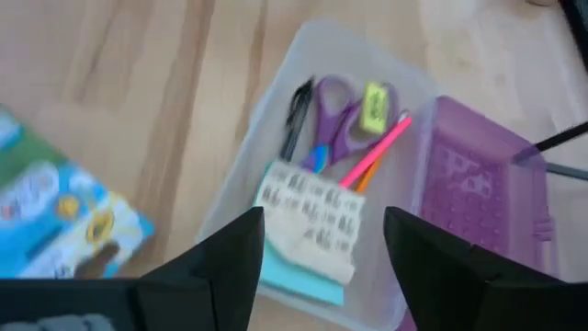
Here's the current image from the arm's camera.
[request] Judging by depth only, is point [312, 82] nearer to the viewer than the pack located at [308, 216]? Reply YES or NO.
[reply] NO
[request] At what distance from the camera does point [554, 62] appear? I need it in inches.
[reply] 17.0 in
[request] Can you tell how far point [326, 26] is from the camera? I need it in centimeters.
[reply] 30.4 cm
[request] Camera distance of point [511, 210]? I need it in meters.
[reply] 0.280 m
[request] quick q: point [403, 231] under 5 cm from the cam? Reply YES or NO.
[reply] NO
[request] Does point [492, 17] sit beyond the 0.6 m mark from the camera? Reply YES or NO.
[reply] NO
